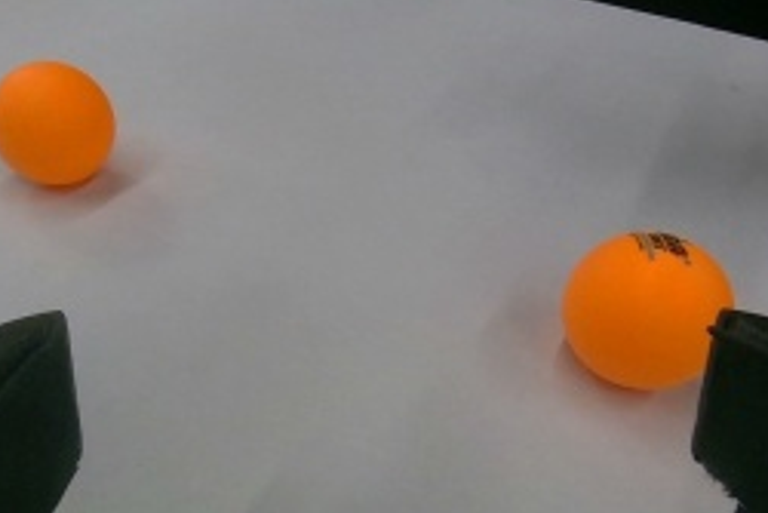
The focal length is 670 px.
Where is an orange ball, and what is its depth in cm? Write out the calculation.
Location: (649, 290)
Opposite edges: (609, 378), (677, 237)
Span in pixels = √((677 − 609)² + (378 − 237)²) = 157 px
True span ≈ 3.8 cm
Distance from the camera = focal length × true span / span in pixels = 670 × 3.8 / 157 = 16.2 cm
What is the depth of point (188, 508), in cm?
14.5
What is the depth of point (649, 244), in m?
0.161
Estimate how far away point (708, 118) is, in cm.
30.9
